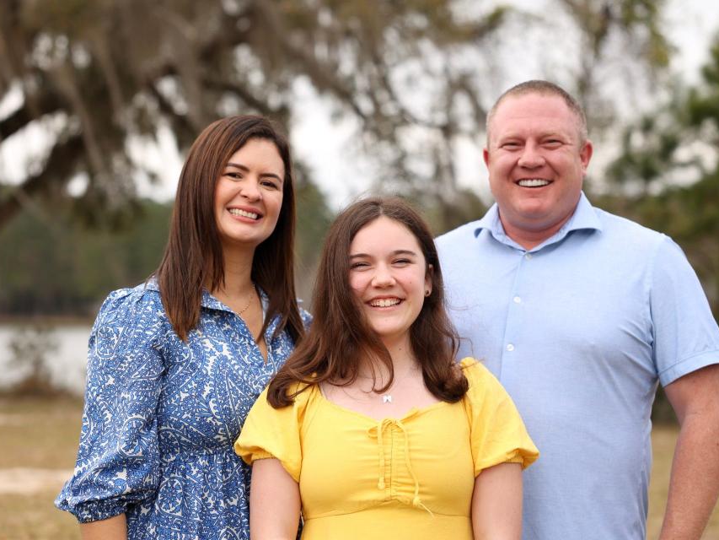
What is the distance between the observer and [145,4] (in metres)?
13.7

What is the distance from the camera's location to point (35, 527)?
7866 millimetres

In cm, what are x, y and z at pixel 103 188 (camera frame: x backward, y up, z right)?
(-1677, 134, -422)

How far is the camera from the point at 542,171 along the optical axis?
3.07 metres

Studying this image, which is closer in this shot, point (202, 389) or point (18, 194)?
point (202, 389)

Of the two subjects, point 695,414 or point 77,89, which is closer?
point 695,414

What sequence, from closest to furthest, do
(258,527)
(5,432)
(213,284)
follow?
1. (258,527)
2. (213,284)
3. (5,432)

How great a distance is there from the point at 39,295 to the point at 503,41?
18343 millimetres

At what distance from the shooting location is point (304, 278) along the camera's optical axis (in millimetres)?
5218

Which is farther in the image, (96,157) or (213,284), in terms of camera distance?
(96,157)

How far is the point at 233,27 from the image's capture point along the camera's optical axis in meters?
15.7

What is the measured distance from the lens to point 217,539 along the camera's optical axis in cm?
278

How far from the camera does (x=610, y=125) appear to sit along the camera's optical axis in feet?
54.5

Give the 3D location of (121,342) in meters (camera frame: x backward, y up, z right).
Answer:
(-2.75, -0.20, -0.64)

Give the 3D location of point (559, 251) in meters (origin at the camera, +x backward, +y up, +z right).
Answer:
(-3.11, 0.06, 0.61)

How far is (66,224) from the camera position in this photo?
18598mm

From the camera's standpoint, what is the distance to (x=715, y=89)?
632 inches

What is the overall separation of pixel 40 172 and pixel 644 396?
1542 centimetres

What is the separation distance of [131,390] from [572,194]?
143 centimetres

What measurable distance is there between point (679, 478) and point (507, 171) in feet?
3.35

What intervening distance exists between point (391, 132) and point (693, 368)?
1318 cm

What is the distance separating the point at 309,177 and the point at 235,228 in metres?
13.0

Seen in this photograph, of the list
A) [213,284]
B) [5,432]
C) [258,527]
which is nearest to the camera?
[258,527]
